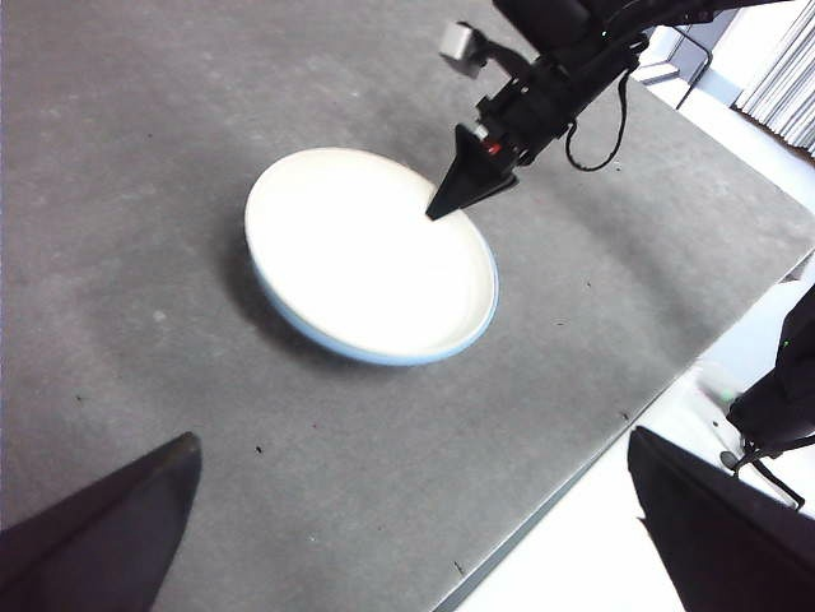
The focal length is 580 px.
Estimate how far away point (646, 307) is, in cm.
63.5
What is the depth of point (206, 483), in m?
0.378
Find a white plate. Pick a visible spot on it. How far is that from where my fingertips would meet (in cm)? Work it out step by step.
Where the fingertips would meet: pixel (421, 445), depth: about 12.3 cm
White plate: pixel (383, 283), depth: about 48.8 cm
Forward = object depth - fingertip depth = 48.8 - 12.3 = 36.5 cm
Right of the fingertips: about -2.9 cm
Down from the fingertips: about -4.9 cm
Total distance = sqrt(forward^2 + right^2 + down^2) = sqrt(36.5^2 + (-2.9)^2 + (-4.9)^2) = 36.9 cm
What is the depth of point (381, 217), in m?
0.520
